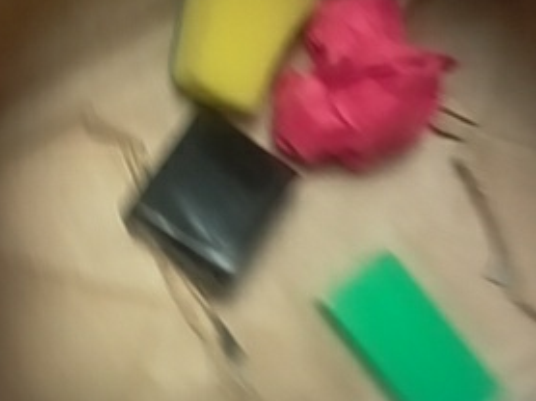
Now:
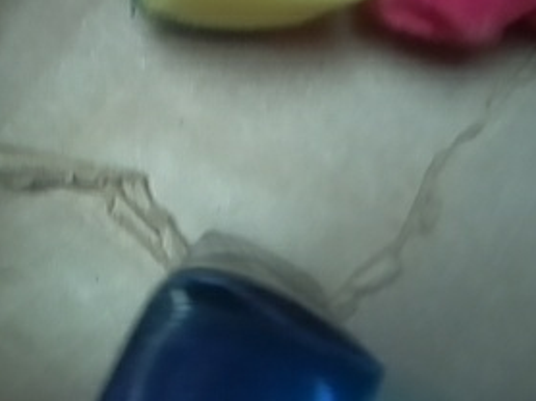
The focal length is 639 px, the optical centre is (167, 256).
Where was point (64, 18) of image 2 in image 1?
[134, 73]
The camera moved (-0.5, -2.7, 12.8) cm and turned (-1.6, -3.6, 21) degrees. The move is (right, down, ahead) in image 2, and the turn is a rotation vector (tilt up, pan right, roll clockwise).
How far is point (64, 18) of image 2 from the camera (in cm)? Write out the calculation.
Match in image 1: (134, 73)
Lens distortion: small
Corrected for the turn = (134, 73) rotated by (1.6, 3.6, -21) degrees = (106, 72)
Disparity in y = 72 - 18 = 54 px
Pixels from centre = 72 - 256 = -184 px
Depth = (focal length * move down - pixels from centre * move ahead) / disparity = (639 * (-2.7) - (-184) * 12.8) / 54 = (-1725.3 - (-2355.2)) / 54 = 629.9 / 54 = 11.7 cm
